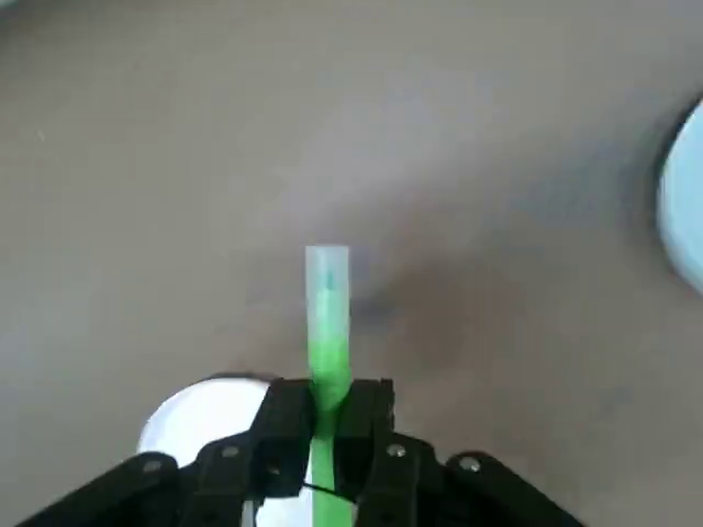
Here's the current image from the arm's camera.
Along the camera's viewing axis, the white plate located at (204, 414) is 37.9 centimetres out.
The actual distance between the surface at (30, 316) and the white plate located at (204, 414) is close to 18.4 centimetres.
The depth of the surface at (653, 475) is 36.0 centimetres.
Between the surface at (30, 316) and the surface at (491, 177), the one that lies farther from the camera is the surface at (30, 316).
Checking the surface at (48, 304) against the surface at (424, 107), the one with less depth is the surface at (424, 107).
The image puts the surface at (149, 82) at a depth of 34.3 centimetres.
